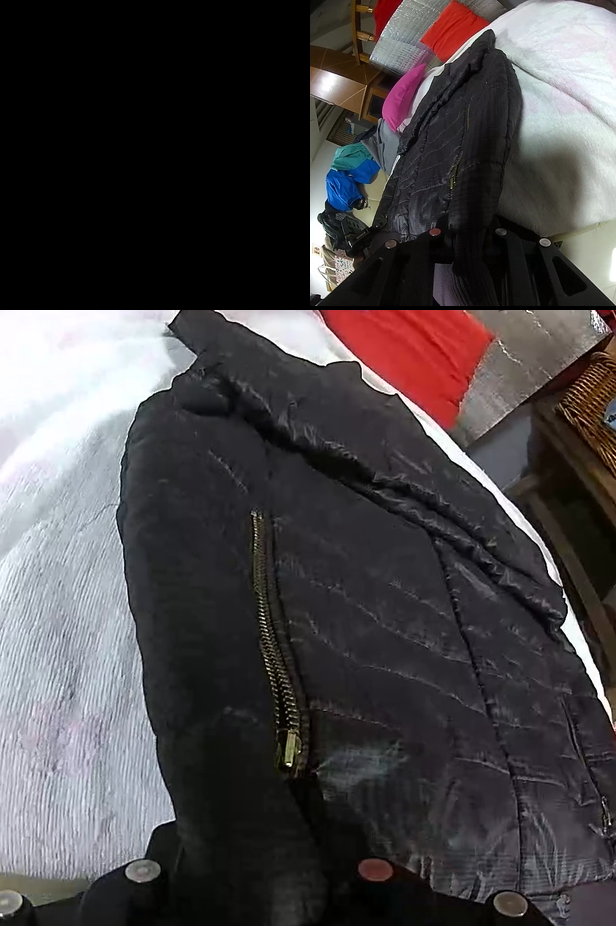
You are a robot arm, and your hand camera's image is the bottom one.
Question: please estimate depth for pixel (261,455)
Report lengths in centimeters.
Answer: 24.4 cm

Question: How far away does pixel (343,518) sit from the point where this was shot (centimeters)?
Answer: 26.4 cm

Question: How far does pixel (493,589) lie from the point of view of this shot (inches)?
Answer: 14.9 in

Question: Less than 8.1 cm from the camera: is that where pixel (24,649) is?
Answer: no

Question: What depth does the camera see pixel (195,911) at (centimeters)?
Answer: 7.0 cm

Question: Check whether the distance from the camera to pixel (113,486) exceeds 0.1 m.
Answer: yes

